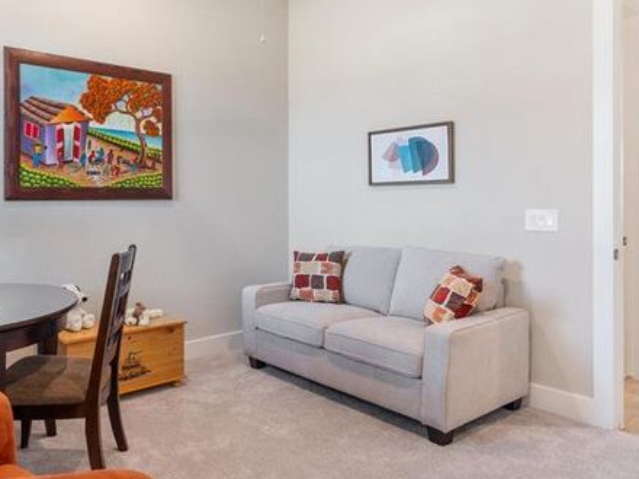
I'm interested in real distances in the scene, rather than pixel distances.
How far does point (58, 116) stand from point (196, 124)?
3.74ft

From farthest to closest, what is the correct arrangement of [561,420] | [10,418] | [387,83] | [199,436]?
[387,83], [561,420], [199,436], [10,418]

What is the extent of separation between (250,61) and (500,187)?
226 cm

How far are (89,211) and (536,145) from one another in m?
2.87

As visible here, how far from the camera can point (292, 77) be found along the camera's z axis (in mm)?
4835

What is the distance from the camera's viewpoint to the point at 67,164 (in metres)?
3.32

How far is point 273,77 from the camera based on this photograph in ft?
15.5

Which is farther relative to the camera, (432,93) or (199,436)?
(432,93)

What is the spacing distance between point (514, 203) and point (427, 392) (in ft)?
4.50

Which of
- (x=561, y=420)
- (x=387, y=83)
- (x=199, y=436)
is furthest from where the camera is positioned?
(x=387, y=83)

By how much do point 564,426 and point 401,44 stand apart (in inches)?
106

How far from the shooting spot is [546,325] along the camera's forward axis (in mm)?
3528

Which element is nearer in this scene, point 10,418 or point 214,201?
point 10,418

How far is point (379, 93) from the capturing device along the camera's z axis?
4241 millimetres

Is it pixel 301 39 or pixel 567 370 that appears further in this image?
pixel 301 39

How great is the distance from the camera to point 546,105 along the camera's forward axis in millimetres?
3437

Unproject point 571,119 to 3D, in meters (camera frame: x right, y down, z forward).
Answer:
(1.40, -0.71, 3.35)

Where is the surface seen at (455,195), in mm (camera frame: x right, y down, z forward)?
(879, -322, 3881)

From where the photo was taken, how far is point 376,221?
4322mm

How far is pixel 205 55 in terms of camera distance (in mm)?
4156

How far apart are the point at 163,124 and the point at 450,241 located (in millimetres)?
2217

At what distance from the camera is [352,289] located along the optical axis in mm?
4030

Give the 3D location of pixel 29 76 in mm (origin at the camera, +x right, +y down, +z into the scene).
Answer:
(-1850, -1044, 3106)
